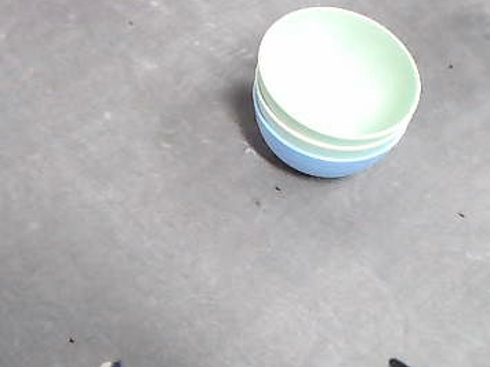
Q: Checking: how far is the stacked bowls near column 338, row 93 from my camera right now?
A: 22.4 in
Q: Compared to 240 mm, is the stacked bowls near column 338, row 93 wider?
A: no
